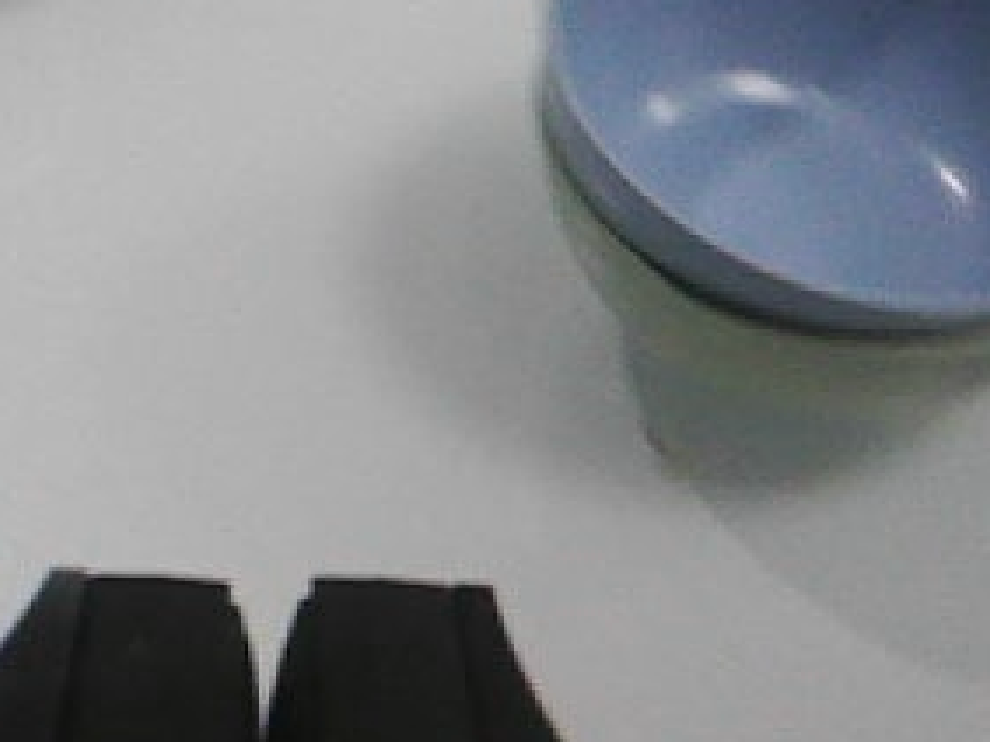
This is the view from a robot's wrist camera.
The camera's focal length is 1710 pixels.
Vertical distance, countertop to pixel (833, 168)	21 mm
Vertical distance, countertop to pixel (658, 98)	33 mm
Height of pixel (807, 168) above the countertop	21 mm
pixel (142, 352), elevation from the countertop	0 mm
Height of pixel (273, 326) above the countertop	0 mm
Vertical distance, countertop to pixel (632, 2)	56 mm
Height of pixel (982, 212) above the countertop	25 mm
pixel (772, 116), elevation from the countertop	25 mm
